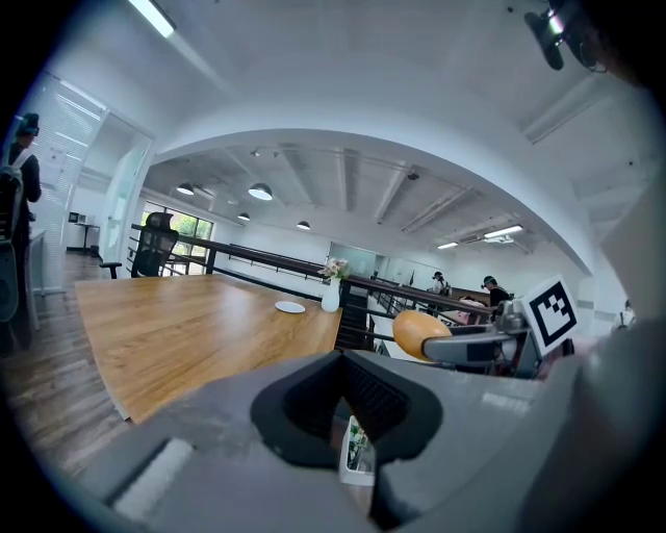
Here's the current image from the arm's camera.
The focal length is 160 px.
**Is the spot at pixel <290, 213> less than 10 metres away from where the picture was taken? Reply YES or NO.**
YES

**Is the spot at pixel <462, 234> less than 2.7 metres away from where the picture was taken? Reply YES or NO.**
NO

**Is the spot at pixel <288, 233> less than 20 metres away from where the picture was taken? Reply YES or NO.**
YES

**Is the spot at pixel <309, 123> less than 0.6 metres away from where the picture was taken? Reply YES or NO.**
NO

